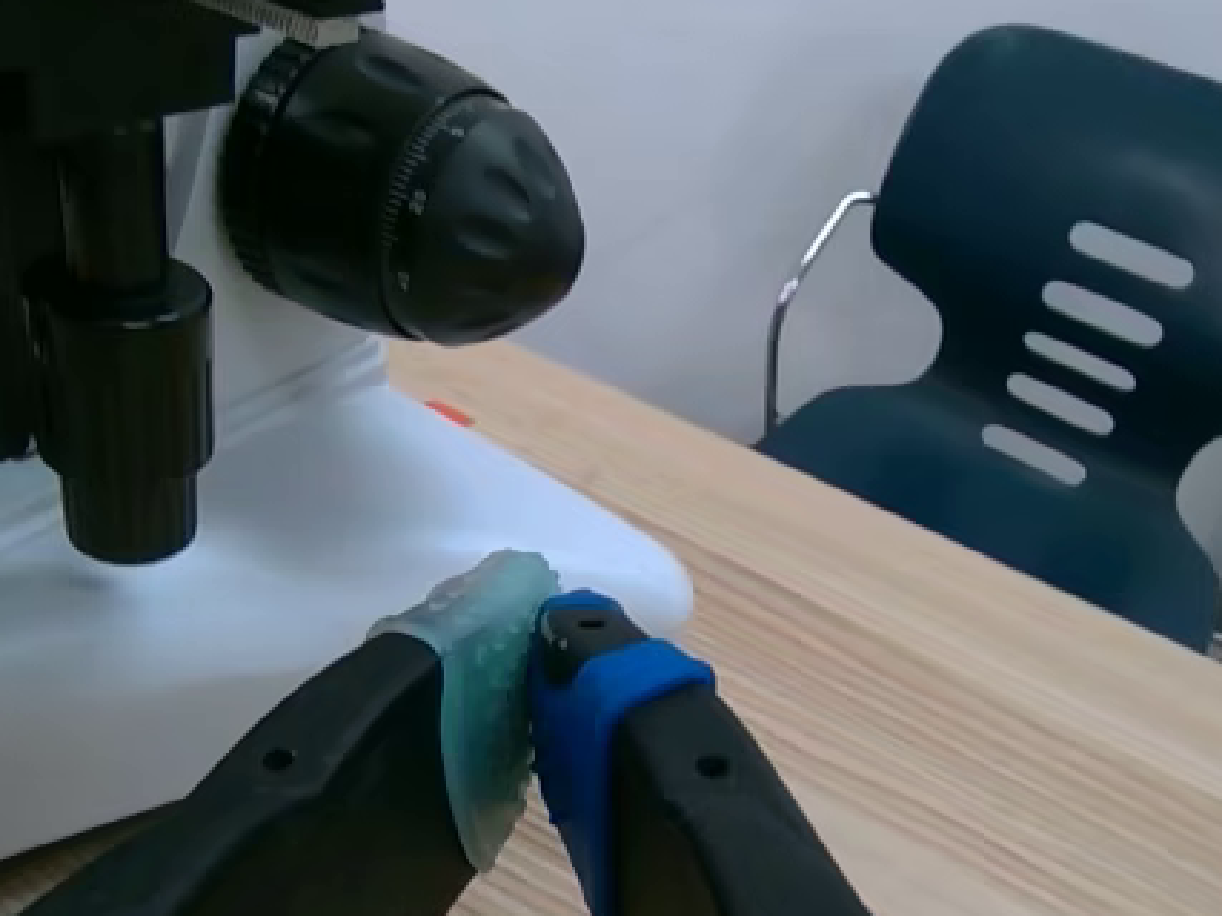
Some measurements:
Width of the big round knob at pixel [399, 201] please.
Best guess: 2.6 inches.
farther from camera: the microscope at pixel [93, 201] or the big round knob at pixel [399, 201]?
The big round knob is deeper.
